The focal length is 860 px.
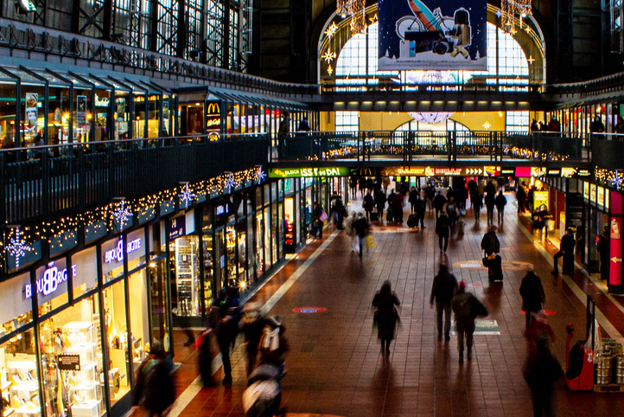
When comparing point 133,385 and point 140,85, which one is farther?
point 140,85

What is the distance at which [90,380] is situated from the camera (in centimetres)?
1415

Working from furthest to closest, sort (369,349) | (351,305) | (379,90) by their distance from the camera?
(379,90)
(351,305)
(369,349)

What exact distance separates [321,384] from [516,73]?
1903 inches

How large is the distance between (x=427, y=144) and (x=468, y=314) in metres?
28.2

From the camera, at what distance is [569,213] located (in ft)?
101

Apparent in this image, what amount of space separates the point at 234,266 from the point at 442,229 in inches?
322

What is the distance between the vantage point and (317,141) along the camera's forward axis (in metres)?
31.3

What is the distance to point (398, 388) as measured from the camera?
15.3m

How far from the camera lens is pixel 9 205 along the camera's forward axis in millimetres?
10752

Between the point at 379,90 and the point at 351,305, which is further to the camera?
the point at 379,90

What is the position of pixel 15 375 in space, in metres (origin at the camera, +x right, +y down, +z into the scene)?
(-3.76, 2.17, 11.61)

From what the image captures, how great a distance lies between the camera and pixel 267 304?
23.5 metres

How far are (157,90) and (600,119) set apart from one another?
24.8 m

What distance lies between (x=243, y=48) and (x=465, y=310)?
3896 centimetres

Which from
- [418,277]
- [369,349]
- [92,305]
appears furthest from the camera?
[418,277]

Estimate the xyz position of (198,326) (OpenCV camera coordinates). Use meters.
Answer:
(-2.60, 2.77, 20.53)

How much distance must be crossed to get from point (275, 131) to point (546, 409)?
33.4m

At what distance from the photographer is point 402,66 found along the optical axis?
25.8 metres

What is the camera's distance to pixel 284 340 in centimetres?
1543

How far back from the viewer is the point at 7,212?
10.6 m

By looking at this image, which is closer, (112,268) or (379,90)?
(112,268)

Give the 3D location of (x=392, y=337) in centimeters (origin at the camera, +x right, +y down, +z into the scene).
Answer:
(162, 259, 1708)
